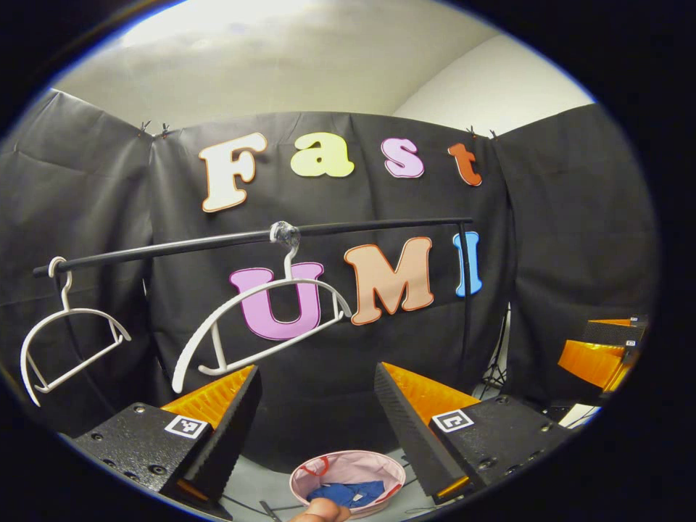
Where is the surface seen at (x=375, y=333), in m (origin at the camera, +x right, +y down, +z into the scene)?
(0.105, 0.295, 0.803)

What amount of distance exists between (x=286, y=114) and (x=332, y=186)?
0.440 meters

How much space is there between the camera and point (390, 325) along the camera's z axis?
31.97 inches

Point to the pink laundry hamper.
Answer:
[314, 469]

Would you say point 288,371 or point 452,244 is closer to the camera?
point 288,371

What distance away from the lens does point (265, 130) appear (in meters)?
0.731

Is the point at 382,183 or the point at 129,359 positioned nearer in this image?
the point at 129,359

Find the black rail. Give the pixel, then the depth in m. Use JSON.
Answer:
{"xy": [256, 238], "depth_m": 0.292}

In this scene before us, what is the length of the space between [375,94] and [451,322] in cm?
202.3

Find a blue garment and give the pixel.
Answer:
(346, 493)

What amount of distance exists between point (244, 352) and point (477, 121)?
1.903m

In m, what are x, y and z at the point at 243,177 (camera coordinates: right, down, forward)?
(-0.349, -0.334, 0.695)

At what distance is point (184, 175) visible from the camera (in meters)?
0.637

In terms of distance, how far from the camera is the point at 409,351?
82.6 centimetres

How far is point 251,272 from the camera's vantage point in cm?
69.4

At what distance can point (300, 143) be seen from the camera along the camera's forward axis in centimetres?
75.7

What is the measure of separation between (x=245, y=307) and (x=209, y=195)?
454 millimetres

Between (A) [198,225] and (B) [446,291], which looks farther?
(B) [446,291]

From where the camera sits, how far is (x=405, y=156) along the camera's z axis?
33.52 inches

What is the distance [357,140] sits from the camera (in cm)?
81.4
